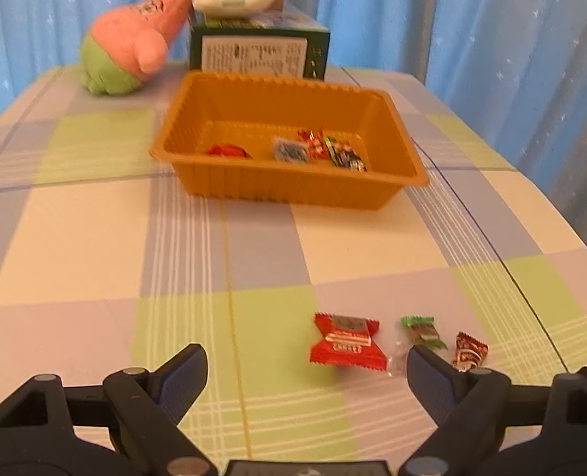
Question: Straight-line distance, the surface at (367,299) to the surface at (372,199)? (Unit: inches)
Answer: 4.7

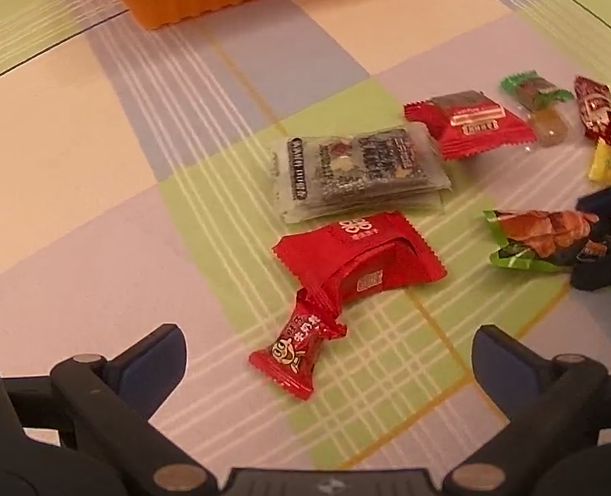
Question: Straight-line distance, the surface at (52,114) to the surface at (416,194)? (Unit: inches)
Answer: 9.3

